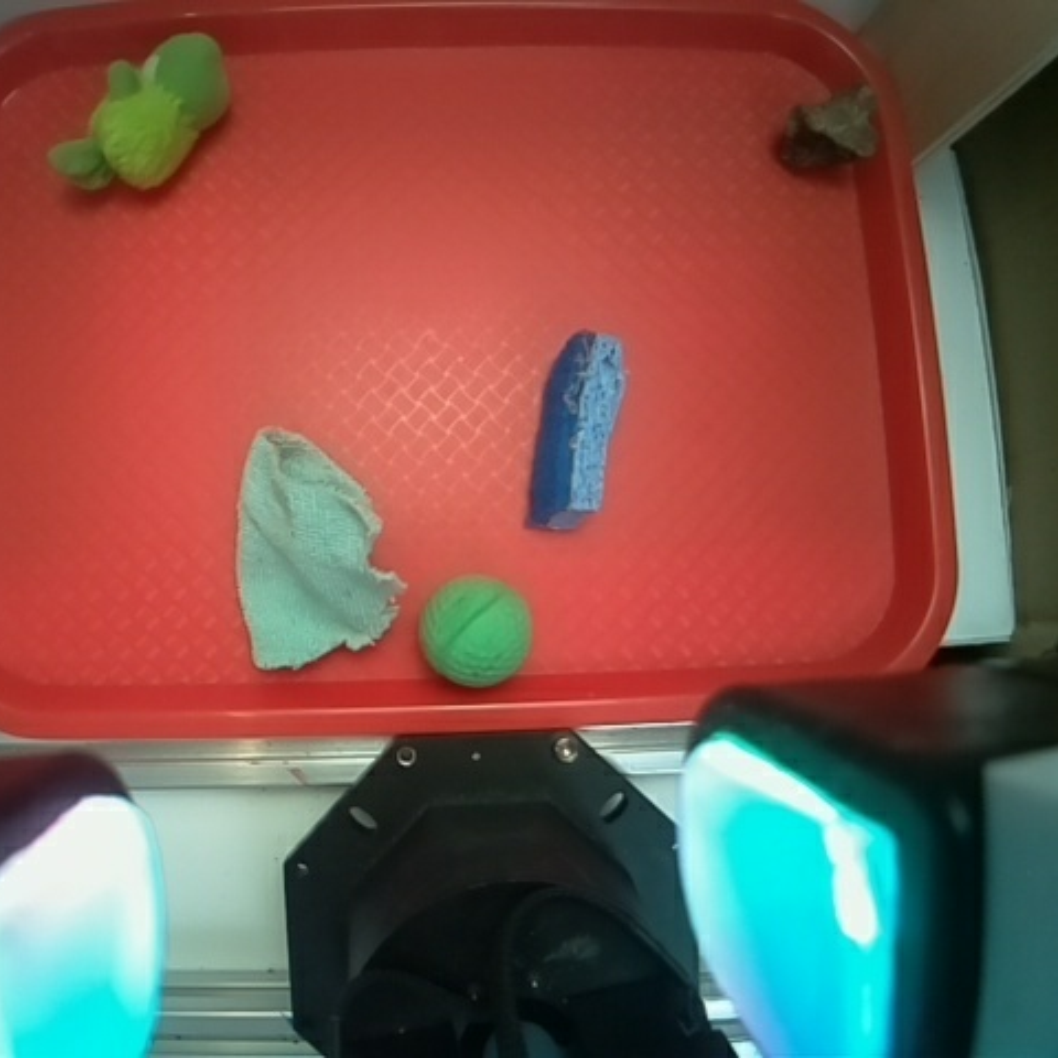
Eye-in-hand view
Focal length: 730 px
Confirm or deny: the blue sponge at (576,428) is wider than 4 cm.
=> No.
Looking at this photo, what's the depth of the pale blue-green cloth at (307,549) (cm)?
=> 23.5 cm.
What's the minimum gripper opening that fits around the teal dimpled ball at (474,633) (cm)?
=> 4.0 cm.
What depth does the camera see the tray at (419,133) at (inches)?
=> 11.7 in.
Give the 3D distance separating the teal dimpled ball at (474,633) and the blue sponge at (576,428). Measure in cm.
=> 8.1 cm.
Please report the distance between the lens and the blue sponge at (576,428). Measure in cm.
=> 25.8 cm.
